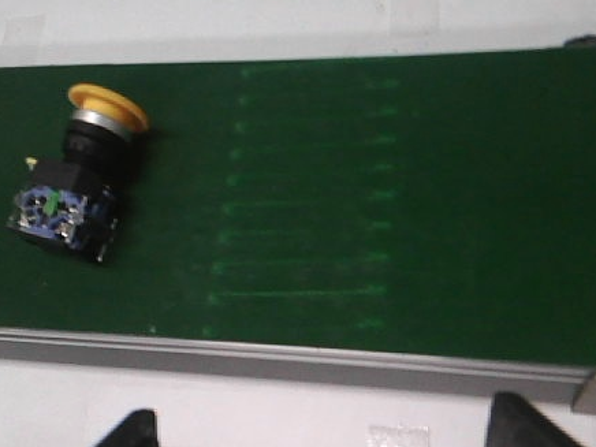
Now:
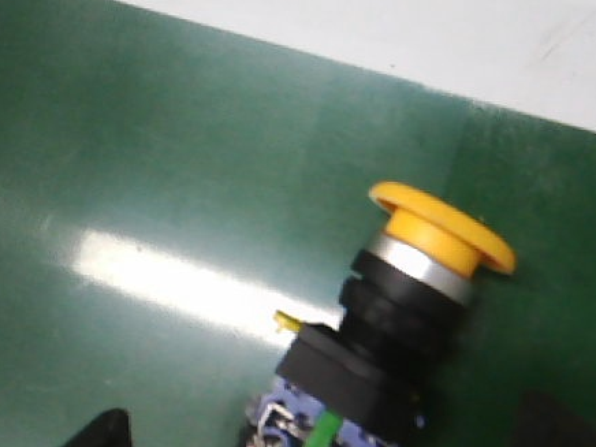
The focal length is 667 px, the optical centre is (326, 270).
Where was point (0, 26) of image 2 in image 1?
[24, 94]
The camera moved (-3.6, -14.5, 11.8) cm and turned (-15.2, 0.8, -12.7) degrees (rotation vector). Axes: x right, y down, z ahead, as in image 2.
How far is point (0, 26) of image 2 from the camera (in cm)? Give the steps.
Match in image 1: (24, 94)
Lens distortion: small
With the camera's turn undone = (24, 94) rotated by (15.2, -0.8, 12.7) degrees = (46, -192)
Disparity in y = -192 - 26 = -218 px
Pixels from centre = -192 - 270 = -462 px
Depth = (focal length * move down - pixels from centre * move ahead) / disparity = (667 * (-14.5) - (-462) * 11.8) / (-218) = (-9671.5 - (-5451.6)) / (-218) = -4219.9 / (-218) = 19.4 cm
